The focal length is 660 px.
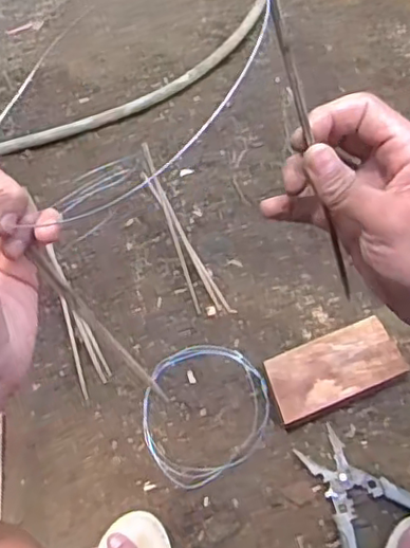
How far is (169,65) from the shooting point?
1.195m

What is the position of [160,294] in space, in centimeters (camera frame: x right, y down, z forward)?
(-6.7, 3.0, 97.0)

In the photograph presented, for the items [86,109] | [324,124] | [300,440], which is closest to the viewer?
[324,124]

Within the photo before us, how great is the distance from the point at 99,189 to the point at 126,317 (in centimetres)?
22.4

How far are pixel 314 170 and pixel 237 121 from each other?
0.800 meters

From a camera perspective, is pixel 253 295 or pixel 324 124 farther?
pixel 253 295

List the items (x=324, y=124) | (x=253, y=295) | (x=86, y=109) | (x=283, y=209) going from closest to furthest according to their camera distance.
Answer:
(x=324, y=124) → (x=283, y=209) → (x=253, y=295) → (x=86, y=109)

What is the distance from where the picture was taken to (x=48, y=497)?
0.834 m

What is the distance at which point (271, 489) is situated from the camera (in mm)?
842

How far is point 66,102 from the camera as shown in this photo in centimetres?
114.7

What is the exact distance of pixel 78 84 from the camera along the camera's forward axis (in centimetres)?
116.6

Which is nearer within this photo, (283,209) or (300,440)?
(283,209)

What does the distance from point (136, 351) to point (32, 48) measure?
0.651 m

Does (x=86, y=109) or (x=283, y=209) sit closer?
(x=283, y=209)

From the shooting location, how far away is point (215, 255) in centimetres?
100.4

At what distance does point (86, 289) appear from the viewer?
38.22 inches

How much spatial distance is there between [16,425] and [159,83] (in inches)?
25.43

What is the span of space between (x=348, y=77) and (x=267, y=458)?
67.2 cm

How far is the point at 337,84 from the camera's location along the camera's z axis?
1146mm

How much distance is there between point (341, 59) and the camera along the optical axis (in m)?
1.184

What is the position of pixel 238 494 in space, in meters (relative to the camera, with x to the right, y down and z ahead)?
(0.041, 0.276, 0.841)

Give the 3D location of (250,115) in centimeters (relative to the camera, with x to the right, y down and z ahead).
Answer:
(7.9, -27.7, 114.2)

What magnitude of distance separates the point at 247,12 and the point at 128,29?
23.0 cm
